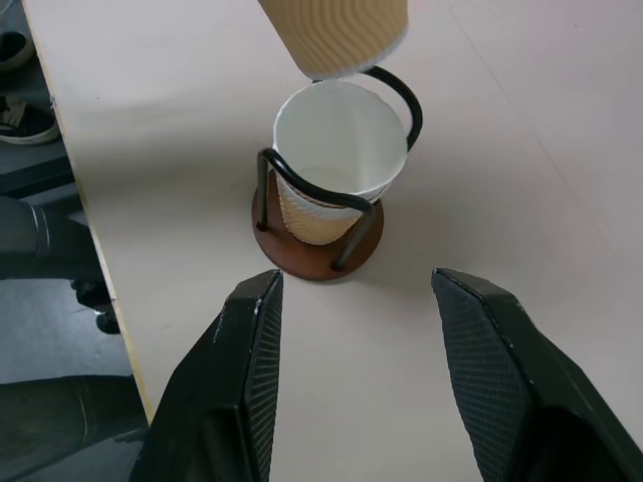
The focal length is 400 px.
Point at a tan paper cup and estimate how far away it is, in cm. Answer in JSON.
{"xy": [334, 39], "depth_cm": 15.6}
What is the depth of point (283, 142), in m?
0.236
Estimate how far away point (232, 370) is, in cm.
6.3
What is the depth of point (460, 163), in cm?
35.6
